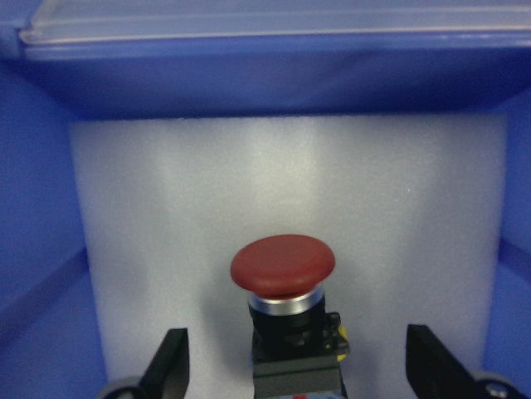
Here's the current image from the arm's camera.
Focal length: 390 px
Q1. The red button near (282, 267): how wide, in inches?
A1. About 1.5 inches.

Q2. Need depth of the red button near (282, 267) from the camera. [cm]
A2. 13.8 centimetres or so.

